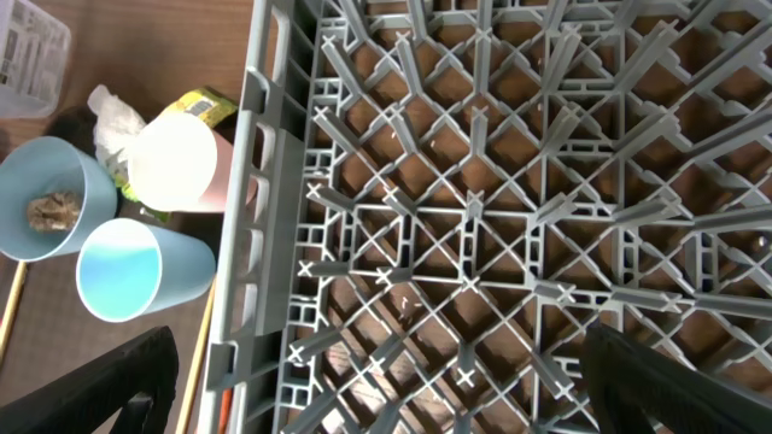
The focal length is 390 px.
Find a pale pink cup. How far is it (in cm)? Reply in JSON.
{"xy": [181, 154], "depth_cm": 29.6}
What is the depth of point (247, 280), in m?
0.281
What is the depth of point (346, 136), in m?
0.311
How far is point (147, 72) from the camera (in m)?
0.423
